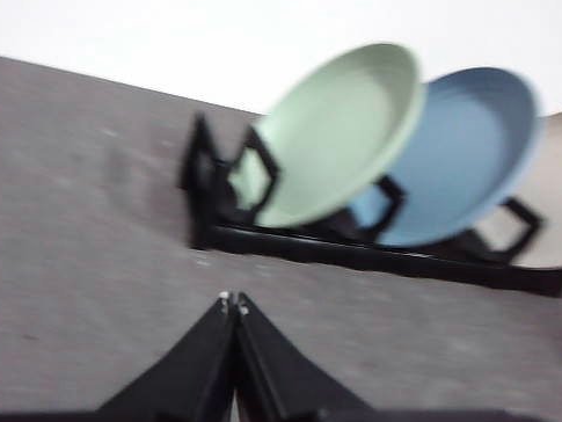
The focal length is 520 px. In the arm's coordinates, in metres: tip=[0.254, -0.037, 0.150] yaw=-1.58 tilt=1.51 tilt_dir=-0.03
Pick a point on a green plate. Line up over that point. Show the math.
Green plate: pixel (338, 128)
Going straight down, the gripper lands: below the image
Offset right in the image ≈ 0.111 m
Offset up in the image ≈ 0.361 m
Image right, in the arm's axes = (cos(yaw), sin(yaw)) = (cos(-1.58), sin(-1.58)) = (-0.009, -1.000)
Image up, in the arm's axes = (-sin(yaw), cos(yaw)) = (1.000, -0.009)
Move = offset right * image right + offset up * image up = 0.111 * (-0.009, -1.000) + 0.361 * (1.000, -0.009) = (0.360, -0.114) m
Goal = tip + move = (0.254, -0.037) + (0.360, -0.114) = (0.614, -0.151) m
Distance to move = sqrt(0.360^2 + (-0.114)^2) = 0.378 m
Already lined up (within 0.02 m)? 0.378 >= 0.02, so no
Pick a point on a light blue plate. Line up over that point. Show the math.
Light blue plate: pixel (465, 157)
Going straight down, the gripper lands: below the image
Offset right in the image ≈ 0.227 m
Offset up in the image ≈ 0.347 m
Image right, in the arm's axes = (cos(yaw), sin(yaw)) = (cos(-1.58), sin(-1.58)) = (-0.009, -1.000)
Image up, in the arm's axes = (-sin(yaw), cos(yaw)) = (1.000, -0.009)
Move = offset right * image right + offset up * image up = 0.227 * (-0.009, -1.000) + 0.347 * (1.000, -0.009) = (0.345, -0.230) m
Goal = tip + move = (0.254, -0.037) + (0.345, -0.230) = (0.599, -0.267) m
Distance to move = sqrt(0.345^2 + (-0.230)^2) = 0.415 m
Already lined up (within 0.02 m)? 0.415 >= 0.02, so no
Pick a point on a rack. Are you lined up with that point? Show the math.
Rack: pixel (334, 239)
Going straight down, the gripper lands: below the image
Offset right in the image ≈ 0.127 m
Offset up in the image ≈ 0.301 m
Image right, in the arm's axes = (cos(yaw), sin(yaw)) = (cos(-1.58), sin(-1.58)) = (-0.009, -1.000)
Image up, in the arm's axes = (-sin(yaw), cos(yaw)) = (1.000, -0.009)
Move = offset right * image right + offset up * image up = 0.127 * (-0.009, -1.000) + 0.301 * (1.000, -0.009) = (0.300, -0.130) m
Goal = tip + move = (0.254, -0.037) + (0.300, -0.130) = (0.554, -0.167) m
Distance to move = sqrt(0.300^2 + (-0.130)^2) = 0.327 m
Lined up (within 0.02 m)? 0.327 >= 0.02, so no
